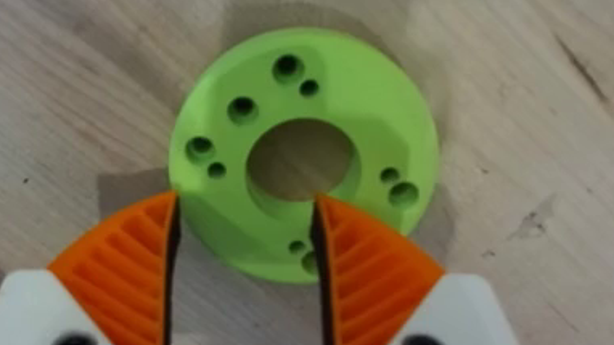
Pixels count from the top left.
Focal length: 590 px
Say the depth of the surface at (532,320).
249 millimetres
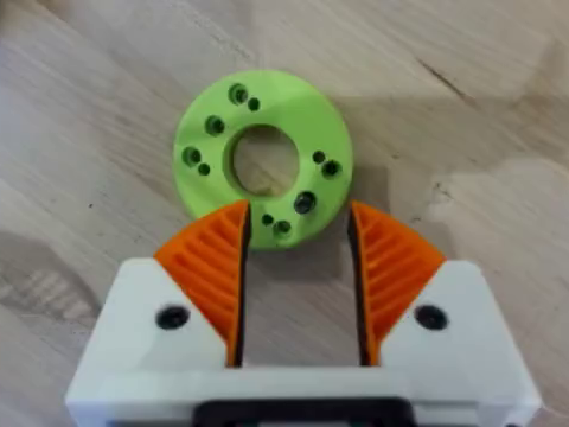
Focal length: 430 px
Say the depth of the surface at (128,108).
230 millimetres
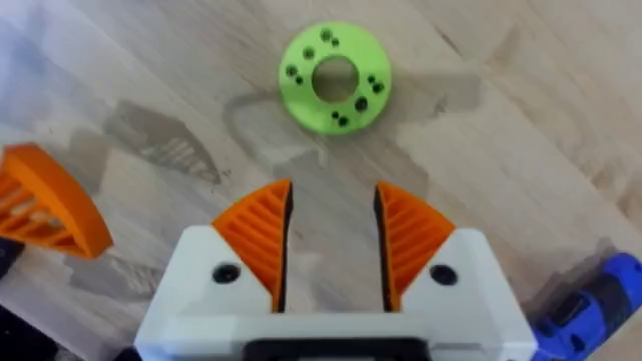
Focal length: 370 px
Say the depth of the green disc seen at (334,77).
304 millimetres
